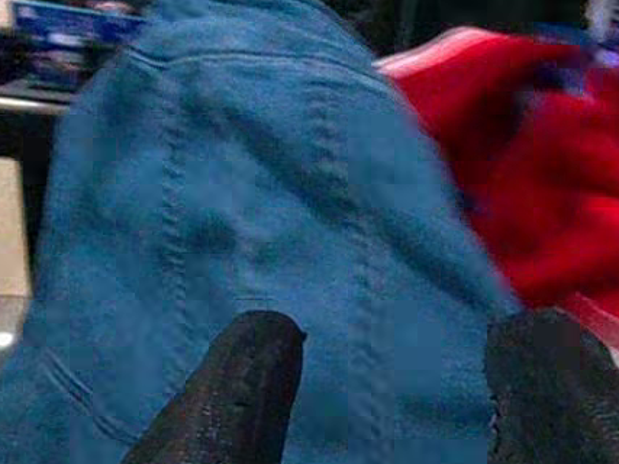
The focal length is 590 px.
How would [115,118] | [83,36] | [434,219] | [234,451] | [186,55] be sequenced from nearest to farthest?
[234,451] → [434,219] → [186,55] → [115,118] → [83,36]

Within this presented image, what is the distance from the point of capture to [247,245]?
0.233 m

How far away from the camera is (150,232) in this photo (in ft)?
0.960

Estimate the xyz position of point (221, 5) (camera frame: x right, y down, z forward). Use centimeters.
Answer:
(-3.2, -8.3, 22.5)

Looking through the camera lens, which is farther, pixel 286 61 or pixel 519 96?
pixel 519 96

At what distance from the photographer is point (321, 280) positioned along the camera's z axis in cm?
21.0

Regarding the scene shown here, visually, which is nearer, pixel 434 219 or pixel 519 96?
pixel 434 219

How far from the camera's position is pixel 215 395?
7.2 centimetres

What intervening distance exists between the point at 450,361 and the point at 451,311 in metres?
0.015

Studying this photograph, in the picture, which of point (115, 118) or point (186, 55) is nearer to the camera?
point (186, 55)

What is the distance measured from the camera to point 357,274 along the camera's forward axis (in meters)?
0.198

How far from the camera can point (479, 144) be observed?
0.295m

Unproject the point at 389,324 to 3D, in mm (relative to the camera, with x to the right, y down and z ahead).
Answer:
(25, 30, 188)

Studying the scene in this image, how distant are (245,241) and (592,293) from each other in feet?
0.470

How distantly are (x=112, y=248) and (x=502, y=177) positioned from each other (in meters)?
0.210

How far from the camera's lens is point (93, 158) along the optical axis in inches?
13.40

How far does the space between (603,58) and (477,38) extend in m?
0.084

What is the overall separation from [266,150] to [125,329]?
0.159 m

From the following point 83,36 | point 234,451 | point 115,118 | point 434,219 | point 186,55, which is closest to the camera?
point 234,451

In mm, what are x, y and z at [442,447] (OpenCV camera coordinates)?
(40, 65, 173)

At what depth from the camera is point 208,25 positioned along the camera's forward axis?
0.737ft

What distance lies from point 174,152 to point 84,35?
35.44 inches

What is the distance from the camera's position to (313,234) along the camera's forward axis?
0.212 metres
